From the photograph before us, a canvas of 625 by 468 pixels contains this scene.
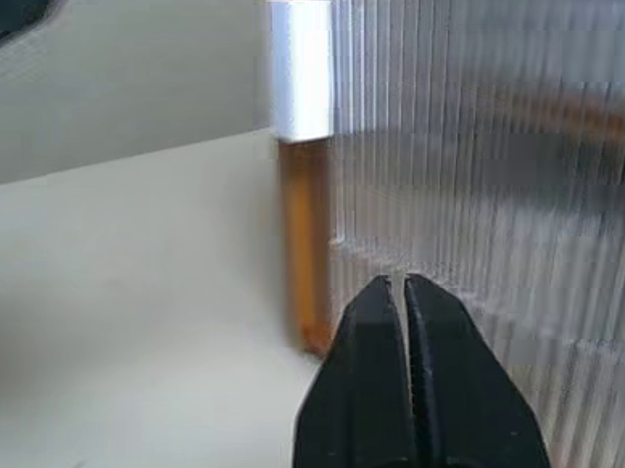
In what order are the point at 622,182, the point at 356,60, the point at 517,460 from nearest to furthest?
the point at 517,460 → the point at 622,182 → the point at 356,60

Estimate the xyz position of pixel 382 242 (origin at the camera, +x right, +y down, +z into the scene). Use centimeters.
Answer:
(3.0, 0.4, 27.0)

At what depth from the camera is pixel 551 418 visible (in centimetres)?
22.2

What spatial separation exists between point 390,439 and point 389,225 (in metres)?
0.199

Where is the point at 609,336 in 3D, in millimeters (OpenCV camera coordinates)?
(96, 33, 198)

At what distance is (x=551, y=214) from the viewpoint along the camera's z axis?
0.204 metres

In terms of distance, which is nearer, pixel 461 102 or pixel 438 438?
pixel 438 438

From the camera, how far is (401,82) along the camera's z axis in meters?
0.238

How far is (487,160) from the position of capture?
0.714 feet

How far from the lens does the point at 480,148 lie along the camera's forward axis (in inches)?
8.59

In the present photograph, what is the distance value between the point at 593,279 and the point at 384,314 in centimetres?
13.5

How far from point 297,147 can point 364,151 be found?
4.1cm

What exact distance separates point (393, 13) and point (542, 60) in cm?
6.1

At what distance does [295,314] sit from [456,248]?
12.5cm

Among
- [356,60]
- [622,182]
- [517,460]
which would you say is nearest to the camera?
[517,460]

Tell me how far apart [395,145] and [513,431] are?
18.8 centimetres

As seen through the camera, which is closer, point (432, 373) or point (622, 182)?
point (432, 373)

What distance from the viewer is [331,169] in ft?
0.932

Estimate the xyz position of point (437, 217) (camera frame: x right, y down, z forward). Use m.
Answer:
(0.048, -0.006, 0.242)

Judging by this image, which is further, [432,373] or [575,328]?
[575,328]

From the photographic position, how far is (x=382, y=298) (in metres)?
0.093

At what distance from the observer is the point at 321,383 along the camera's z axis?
0.260ft

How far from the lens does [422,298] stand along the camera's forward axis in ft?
0.302
